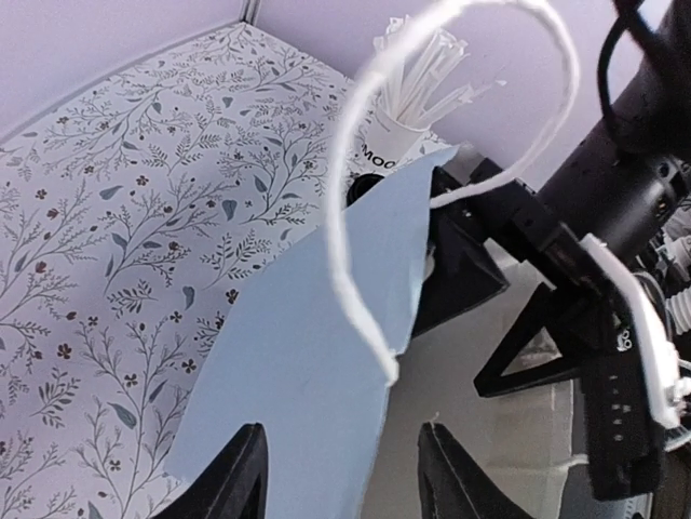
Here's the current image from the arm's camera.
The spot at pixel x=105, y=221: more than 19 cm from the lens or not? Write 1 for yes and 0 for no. 1
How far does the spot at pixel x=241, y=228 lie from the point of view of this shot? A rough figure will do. 44 cm.
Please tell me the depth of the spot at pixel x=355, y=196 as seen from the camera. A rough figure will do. 49 cm.
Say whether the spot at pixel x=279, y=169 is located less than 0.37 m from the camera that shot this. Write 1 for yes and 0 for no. 0
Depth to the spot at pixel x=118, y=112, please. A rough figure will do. 46 cm.
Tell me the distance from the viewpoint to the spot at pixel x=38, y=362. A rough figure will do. 27 cm.
